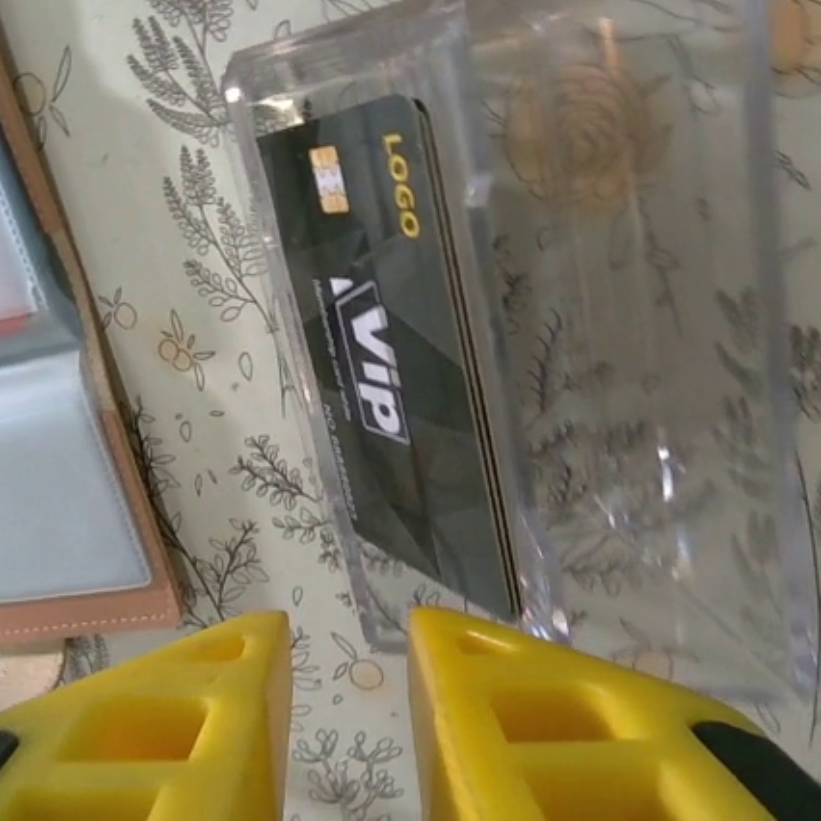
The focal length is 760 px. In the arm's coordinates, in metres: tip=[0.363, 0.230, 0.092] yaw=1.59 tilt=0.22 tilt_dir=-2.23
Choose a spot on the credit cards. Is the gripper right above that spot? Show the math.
Credit cards: at (394, 340)
Where the gripper would land: (390, 473)
Error right in the picture: about 0.002 m
Error up in the picture: about 0.027 m
Picture right, in the arm's axes = (cos(yaw), sin(yaw)) = (cos(1.59), sin(1.59)) = (-0.019, 1.000)
Picture up, in the arm's axes = (-sin(yaw), cos(yaw)) = (-1.000, -0.019)
Move = error right * picture right + error up * picture up = 0.002 * (-0.019, 1.000) + 0.027 * (-1.000, -0.019) = (-0.027, 0.001) m
Target = tip + move = (0.363, 0.230) + (-0.027, 0.001) = (0.336, 0.231) m
Distance to move = sqrt((-0.027)^2 + 0.001^2) = 0.027 m
Lined up (within 0.02 m)? 0.027 >= 0.02, so no
